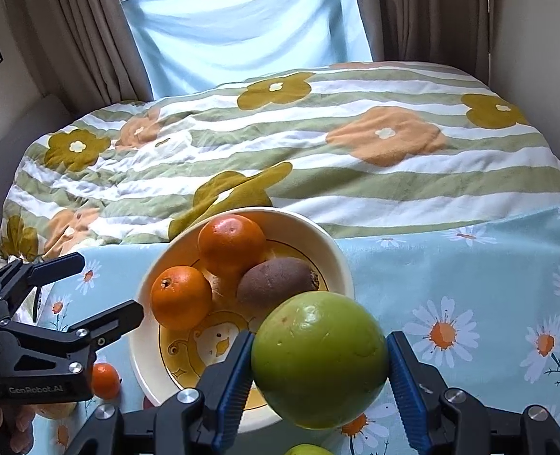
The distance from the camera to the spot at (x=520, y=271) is 20.3 centimetres.
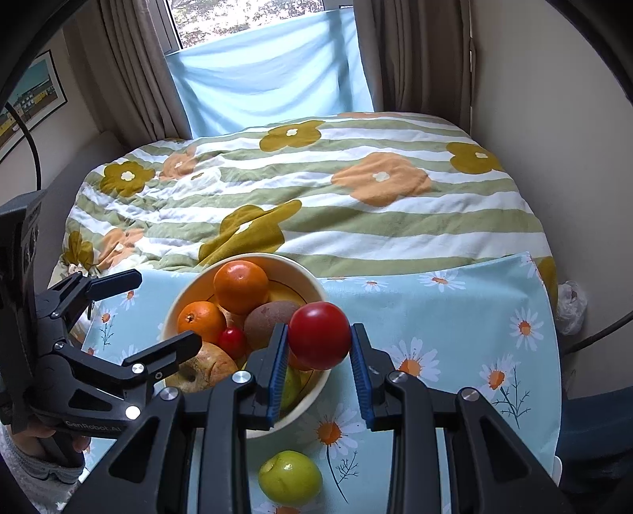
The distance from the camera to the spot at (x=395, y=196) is 59.9 centimetres.
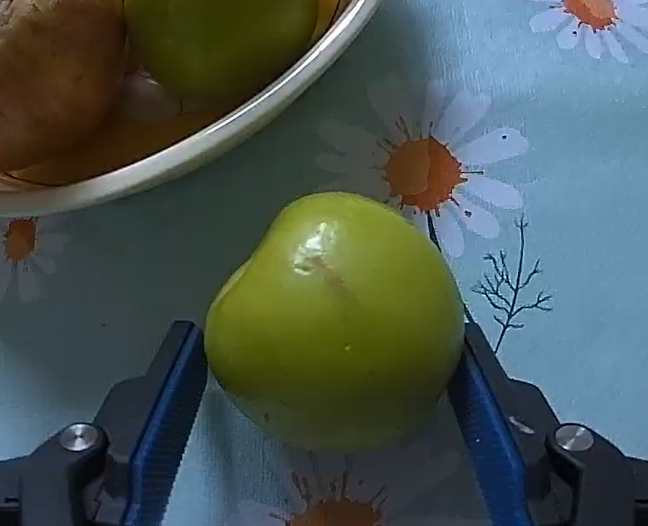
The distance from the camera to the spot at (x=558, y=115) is 14.6 centimetres.
